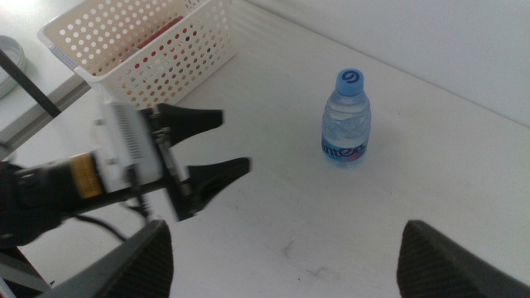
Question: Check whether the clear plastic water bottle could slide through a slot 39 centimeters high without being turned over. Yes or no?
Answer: Yes.

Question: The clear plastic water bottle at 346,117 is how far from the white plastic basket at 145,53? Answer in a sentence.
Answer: That's roughly 29.8 centimeters.

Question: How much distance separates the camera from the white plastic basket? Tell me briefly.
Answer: Close to 53.8 centimeters.

